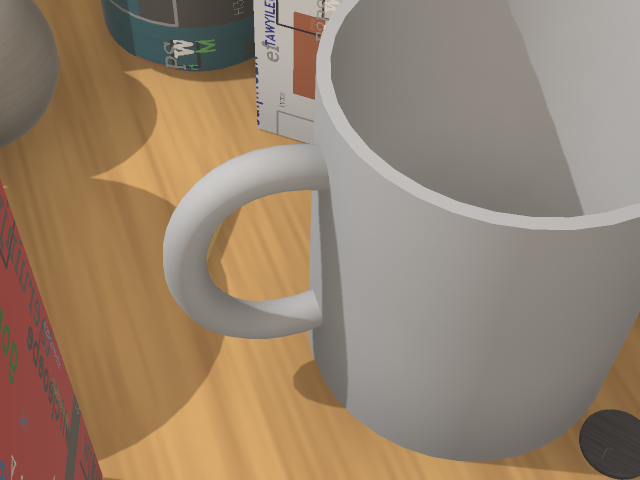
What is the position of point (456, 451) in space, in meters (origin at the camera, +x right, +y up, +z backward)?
(0.035, -0.054, -0.248)

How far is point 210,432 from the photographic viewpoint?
0.836 ft

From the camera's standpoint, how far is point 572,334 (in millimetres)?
208

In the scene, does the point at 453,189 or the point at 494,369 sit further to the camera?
the point at 453,189

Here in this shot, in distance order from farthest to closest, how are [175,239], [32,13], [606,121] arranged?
1. [32,13]
2. [606,121]
3. [175,239]

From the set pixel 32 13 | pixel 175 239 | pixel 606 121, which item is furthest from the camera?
pixel 32 13

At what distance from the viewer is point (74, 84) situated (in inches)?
13.18

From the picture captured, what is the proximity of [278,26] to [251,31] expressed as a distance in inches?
1.72

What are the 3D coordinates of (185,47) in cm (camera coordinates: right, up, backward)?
(-4.5, 6.4, -32.4)

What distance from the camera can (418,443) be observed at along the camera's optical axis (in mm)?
249

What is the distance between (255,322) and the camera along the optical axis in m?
0.24

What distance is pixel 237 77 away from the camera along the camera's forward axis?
1.113ft

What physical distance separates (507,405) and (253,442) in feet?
0.22

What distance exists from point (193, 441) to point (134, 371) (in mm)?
27

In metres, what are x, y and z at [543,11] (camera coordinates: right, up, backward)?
(0.055, 0.056, -0.238)

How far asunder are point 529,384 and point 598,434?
46mm

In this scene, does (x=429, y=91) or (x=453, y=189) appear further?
(x=453, y=189)

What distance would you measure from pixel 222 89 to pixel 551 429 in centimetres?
16.2

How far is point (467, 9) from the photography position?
0.24 meters

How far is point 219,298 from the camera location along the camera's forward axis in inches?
9.17

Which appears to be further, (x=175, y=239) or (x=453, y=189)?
(x=453, y=189)

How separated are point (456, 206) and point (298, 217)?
12.6cm

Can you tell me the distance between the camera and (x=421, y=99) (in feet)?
0.85
